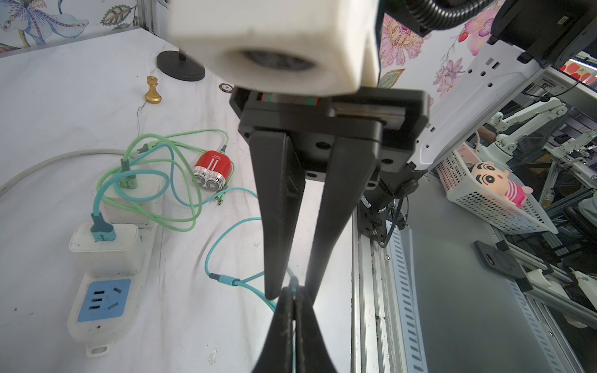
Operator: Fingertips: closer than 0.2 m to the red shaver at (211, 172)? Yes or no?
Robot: no
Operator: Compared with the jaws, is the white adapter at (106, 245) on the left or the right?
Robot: Should be left.
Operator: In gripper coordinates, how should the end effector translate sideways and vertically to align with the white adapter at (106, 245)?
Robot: You'd move 16.8 cm left and 4.3 cm down.
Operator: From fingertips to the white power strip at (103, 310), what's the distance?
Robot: Looks like 22.4 cm.
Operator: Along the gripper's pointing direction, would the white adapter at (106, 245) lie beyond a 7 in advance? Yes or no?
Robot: no
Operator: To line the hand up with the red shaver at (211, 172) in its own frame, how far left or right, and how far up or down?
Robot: Shift 13.8 cm left and 5.5 cm down.
